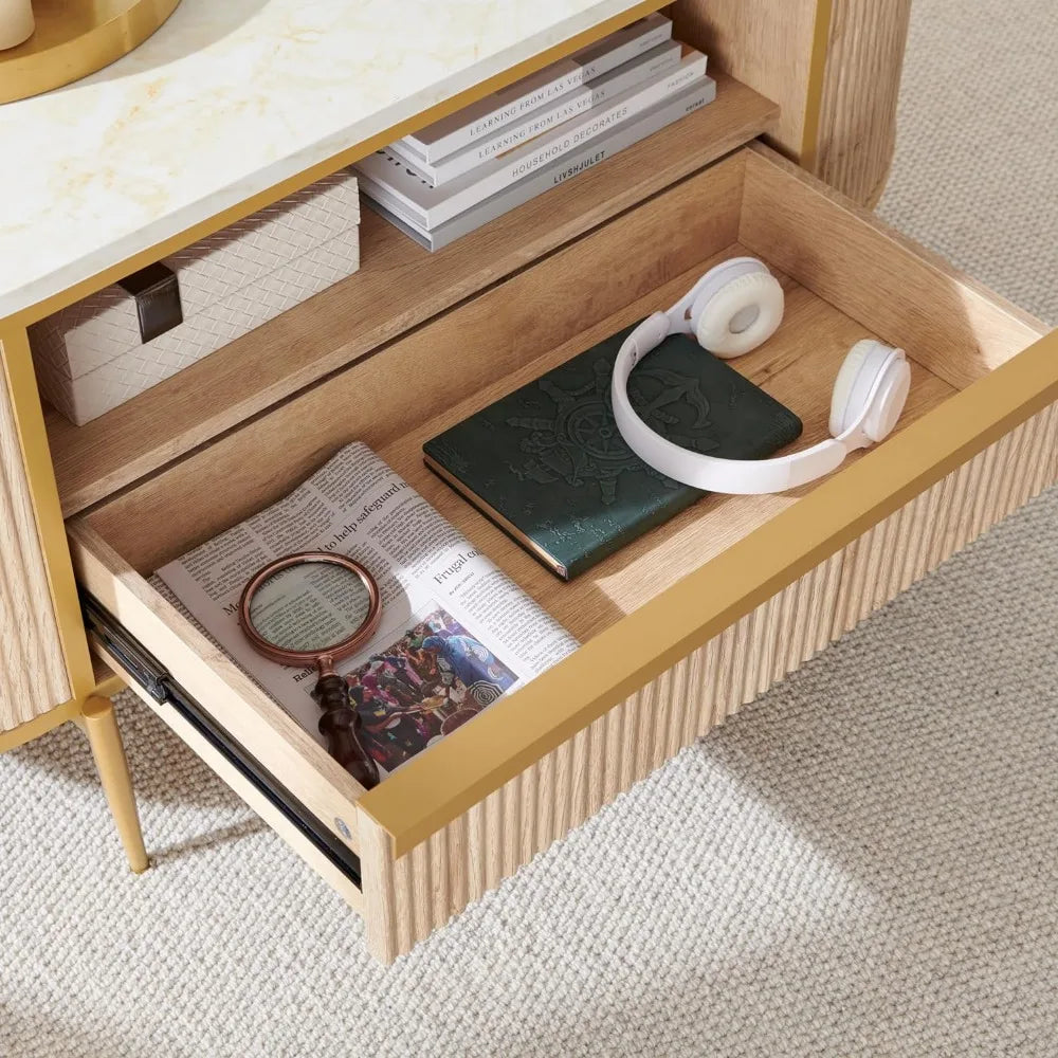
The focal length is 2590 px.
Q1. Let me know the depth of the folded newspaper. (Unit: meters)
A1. Around 1.81 m.

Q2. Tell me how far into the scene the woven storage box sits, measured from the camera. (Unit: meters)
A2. Around 1.78 m.

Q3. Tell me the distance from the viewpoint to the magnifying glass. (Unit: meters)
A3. Around 1.77 m.

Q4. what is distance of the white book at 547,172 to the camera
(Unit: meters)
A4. Around 1.93 m.

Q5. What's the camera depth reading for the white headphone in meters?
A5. Around 1.95 m.

